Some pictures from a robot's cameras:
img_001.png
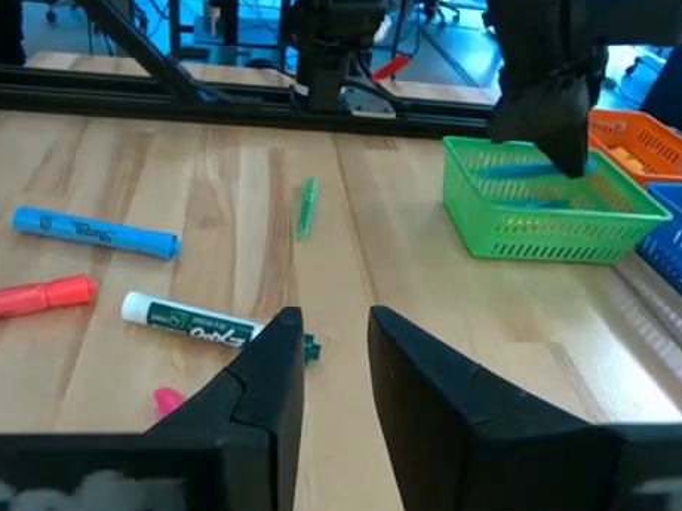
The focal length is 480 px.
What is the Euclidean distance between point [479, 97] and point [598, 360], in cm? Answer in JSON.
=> {"result_cm": 43.1}
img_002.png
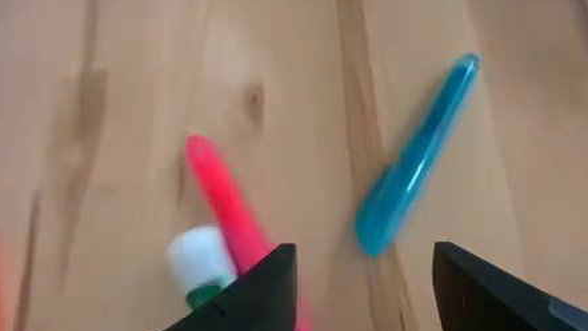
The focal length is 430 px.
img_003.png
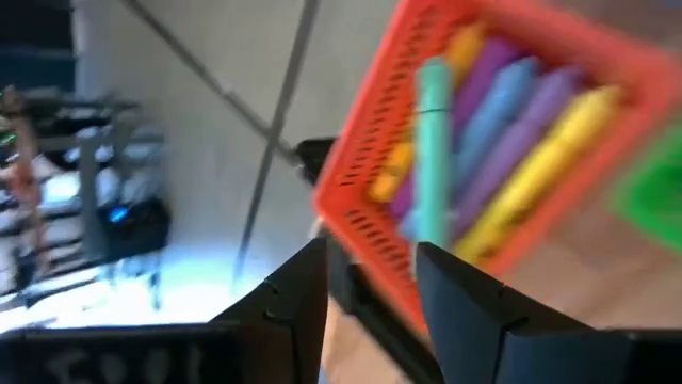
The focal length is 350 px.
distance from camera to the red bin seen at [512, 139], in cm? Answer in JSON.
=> {"result_cm": 17.8}
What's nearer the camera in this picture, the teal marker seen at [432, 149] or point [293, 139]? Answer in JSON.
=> {"result": "teal marker seen at [432, 149]"}
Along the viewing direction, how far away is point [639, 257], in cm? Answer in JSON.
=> {"result_cm": 16.4}
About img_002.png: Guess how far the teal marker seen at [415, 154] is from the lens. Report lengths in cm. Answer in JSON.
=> {"result_cm": 15.5}
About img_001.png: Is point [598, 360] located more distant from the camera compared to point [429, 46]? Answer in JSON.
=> {"result": false}
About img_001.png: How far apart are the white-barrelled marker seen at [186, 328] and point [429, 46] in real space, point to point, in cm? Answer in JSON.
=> {"result_cm": 378.8}
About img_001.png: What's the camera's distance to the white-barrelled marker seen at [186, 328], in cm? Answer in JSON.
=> {"result_cm": 27.6}
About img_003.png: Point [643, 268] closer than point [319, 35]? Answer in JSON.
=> {"result": true}
